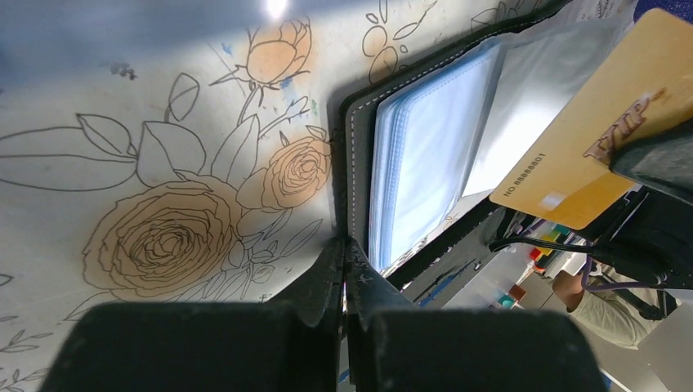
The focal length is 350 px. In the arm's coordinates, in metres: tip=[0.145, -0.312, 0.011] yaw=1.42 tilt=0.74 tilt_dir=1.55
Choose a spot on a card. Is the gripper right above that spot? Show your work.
Card: at (631, 102)
Going straight down, the gripper lands at: (339, 240)
Gap right in the image ≈ 0.093 m
Gap up in the image ≈ 0.054 m
Image right, in the arm's axes = (cos(yaw), sin(yaw)) = (cos(1.42), sin(1.42)) = (0.150, 0.989)
Image up, in the arm's axes = (-sin(yaw), cos(yaw)) = (-0.989, 0.150)
Move = gap right * image right + gap up * image up = 0.093 * (0.150, 0.989) + 0.054 * (-0.989, 0.150) = (-0.039, 0.100) m
New position = tip + move = (0.145, -0.312) + (-0.039, 0.100) = (0.106, -0.212) m
Distance to move = sqrt((-0.039)^2 + 0.100^2) = 0.107 m
Lined up (within 0.02 m)? 0.107 >= 0.02, so no
